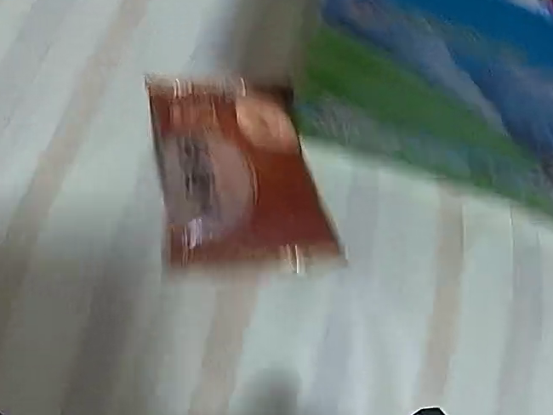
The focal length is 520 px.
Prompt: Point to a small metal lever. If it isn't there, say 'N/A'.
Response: N/A

